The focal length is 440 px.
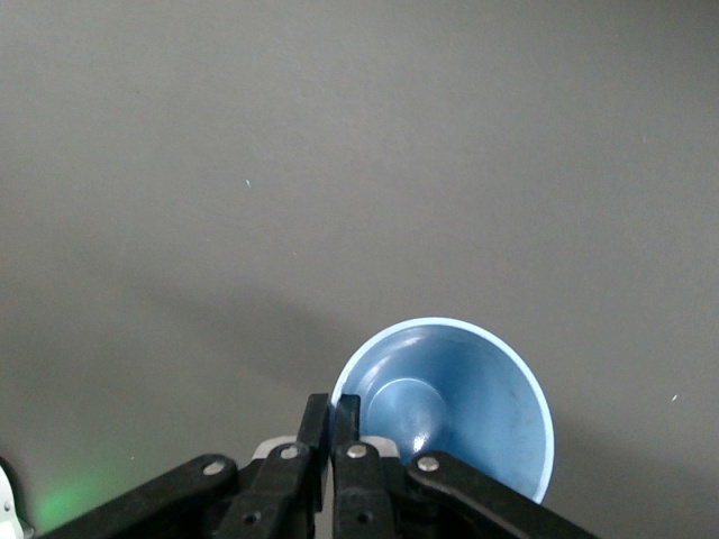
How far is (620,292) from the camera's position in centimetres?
34.9

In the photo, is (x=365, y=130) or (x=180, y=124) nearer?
(x=365, y=130)

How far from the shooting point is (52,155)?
0.55 m

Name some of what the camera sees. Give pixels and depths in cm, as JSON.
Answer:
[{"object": "cup", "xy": [449, 400], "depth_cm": 20.4}]

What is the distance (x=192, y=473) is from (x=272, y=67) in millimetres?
434

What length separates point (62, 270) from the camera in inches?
21.34

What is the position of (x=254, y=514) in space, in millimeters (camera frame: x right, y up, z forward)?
(-22, -49, 89)

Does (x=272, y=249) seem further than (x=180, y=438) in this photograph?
No

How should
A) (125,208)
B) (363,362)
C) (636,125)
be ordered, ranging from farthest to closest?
1. (125,208)
2. (636,125)
3. (363,362)

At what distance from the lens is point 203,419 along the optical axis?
0.47 metres

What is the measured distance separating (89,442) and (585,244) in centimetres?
59.4

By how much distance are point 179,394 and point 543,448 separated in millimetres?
441

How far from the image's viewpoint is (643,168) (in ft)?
1.13

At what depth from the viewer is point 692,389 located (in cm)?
33.3

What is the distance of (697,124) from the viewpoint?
13.10 inches

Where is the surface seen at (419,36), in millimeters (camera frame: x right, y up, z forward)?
(53, 221, 402)

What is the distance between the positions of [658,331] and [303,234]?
12.61 inches

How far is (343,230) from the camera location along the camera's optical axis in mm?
425
